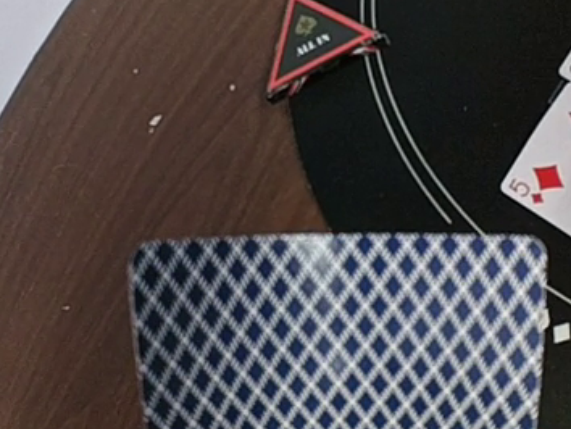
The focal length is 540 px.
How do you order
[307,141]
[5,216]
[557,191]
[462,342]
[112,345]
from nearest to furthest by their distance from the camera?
[462,342]
[557,191]
[307,141]
[112,345]
[5,216]

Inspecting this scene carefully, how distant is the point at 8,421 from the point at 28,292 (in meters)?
0.089

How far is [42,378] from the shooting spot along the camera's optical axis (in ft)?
1.023

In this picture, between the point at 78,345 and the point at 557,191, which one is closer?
the point at 557,191

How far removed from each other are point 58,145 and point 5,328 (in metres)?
0.132

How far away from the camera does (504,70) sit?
230mm

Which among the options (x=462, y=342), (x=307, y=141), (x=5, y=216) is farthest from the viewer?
(x=5, y=216)

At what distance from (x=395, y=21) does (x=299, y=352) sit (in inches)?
9.13

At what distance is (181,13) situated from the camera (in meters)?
0.339

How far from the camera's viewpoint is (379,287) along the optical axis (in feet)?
0.220

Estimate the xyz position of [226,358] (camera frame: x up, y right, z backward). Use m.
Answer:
(-0.019, -0.008, -0.070)

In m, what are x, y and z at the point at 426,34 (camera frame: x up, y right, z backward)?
(0.089, 0.069, -0.253)

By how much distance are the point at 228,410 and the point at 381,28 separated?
23.7 cm

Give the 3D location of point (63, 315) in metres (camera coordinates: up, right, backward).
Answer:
(-0.063, -0.138, -0.315)

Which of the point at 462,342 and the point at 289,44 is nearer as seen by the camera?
the point at 462,342

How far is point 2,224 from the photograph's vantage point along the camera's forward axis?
1.207 feet

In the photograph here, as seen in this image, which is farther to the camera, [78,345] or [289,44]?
[78,345]

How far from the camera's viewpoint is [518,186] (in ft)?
0.702

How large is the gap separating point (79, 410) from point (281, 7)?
264 mm

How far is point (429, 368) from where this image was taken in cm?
6.7

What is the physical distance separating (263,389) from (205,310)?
0.013 m

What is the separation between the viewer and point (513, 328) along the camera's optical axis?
0.066 meters

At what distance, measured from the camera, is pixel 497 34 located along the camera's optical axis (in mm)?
235
